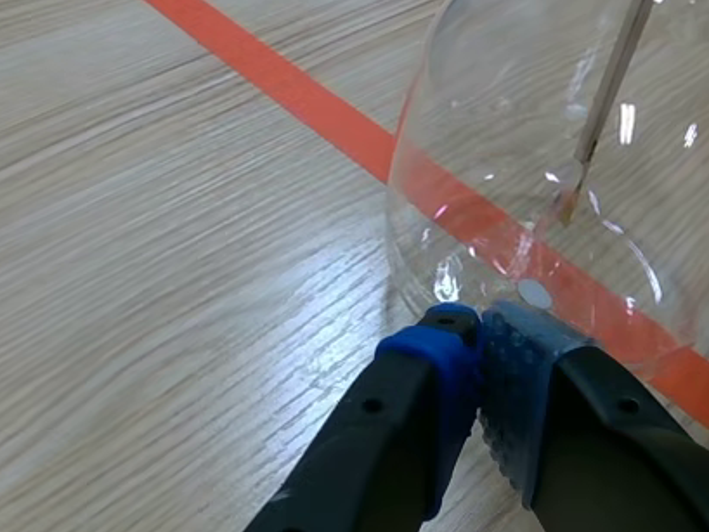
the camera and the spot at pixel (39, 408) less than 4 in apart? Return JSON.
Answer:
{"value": false}
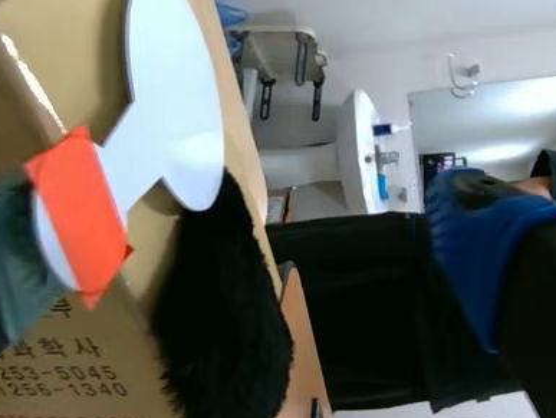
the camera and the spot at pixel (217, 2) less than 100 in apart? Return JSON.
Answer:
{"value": true}
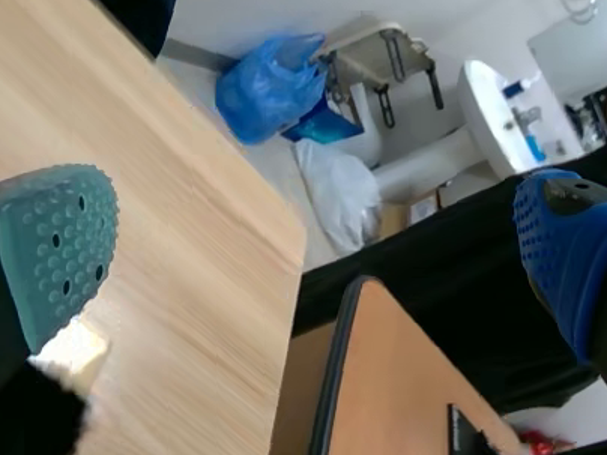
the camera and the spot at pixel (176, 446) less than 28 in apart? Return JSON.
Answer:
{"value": true}
